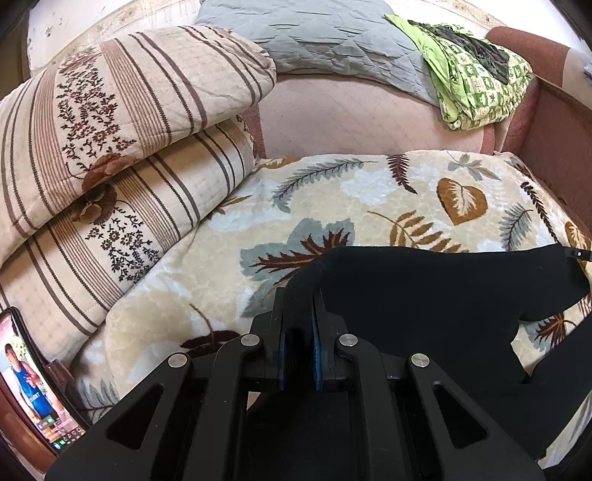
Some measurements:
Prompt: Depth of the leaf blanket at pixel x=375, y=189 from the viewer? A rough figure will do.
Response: ~37 cm

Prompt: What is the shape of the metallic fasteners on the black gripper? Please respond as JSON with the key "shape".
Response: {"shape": "round"}

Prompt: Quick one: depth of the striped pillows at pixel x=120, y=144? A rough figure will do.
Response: ~15 cm

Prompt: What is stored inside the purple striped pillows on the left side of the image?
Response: The striped pillows on the left are not purple; they are beige with brown stripes, and nothing stored inside them can be seen.

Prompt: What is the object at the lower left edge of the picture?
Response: It is an electronic device with a lit screen showing a person in blue clothing.

